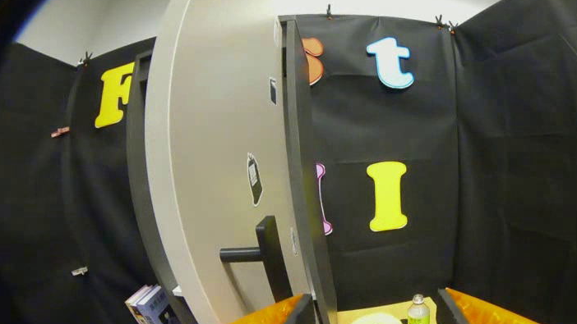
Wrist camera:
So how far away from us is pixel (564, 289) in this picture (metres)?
0.38 metres
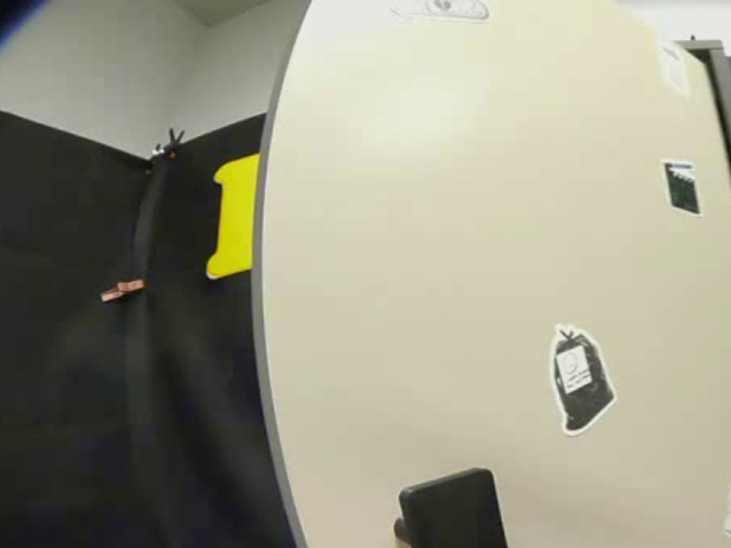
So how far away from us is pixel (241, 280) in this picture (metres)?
1.05 metres
